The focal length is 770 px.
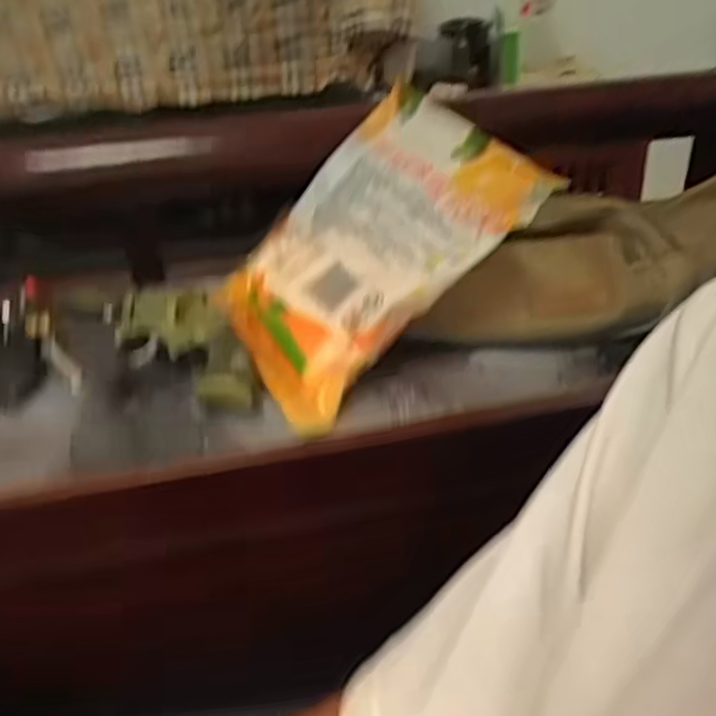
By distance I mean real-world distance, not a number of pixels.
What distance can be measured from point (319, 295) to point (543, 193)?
14.4cm

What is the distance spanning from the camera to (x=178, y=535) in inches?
16.83

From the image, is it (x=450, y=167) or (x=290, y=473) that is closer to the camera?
(x=290, y=473)

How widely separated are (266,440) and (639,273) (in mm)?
254

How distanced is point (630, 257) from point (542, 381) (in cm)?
10.0

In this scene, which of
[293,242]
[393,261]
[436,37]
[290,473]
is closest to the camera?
[290,473]

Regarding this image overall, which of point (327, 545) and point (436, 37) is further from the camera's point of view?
point (436, 37)

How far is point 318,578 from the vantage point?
1.494 feet

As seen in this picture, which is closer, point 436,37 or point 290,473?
point 290,473

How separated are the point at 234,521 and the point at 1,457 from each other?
0.429 feet

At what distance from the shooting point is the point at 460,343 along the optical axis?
18.96 inches

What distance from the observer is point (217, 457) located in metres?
0.405

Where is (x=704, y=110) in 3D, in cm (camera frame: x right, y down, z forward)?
(27.7, -19.8, 61.5)

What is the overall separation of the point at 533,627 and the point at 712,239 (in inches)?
14.74

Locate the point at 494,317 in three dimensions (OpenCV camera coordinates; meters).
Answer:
(0.086, -0.025, 0.484)

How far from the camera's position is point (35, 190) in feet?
1.879

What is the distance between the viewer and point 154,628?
17.93 inches

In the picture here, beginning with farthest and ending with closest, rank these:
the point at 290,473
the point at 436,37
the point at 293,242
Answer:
the point at 436,37
the point at 293,242
the point at 290,473

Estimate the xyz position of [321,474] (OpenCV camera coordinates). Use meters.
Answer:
(-0.020, 0.064, 0.422)

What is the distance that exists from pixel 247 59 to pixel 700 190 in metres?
1.227

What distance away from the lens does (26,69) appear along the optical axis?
130.8 cm

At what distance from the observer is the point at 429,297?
451 mm

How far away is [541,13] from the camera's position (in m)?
1.740
